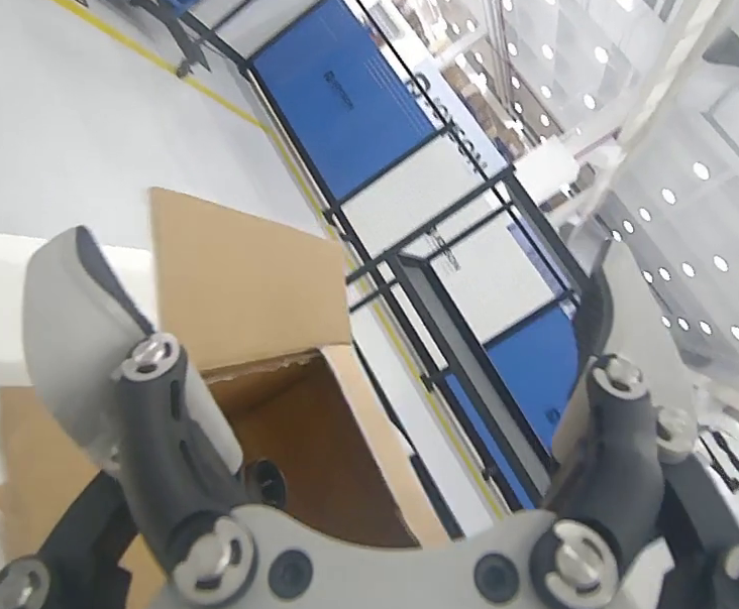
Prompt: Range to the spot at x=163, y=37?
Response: Around 272.8cm

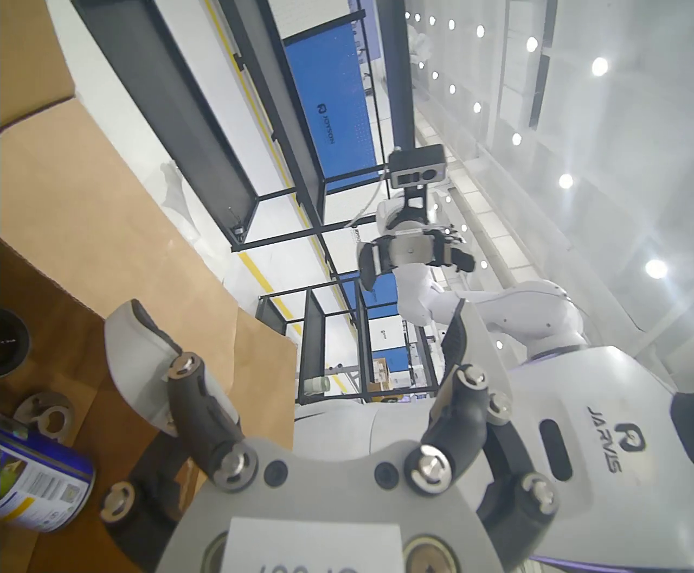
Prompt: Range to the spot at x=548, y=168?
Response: Around 399.7cm

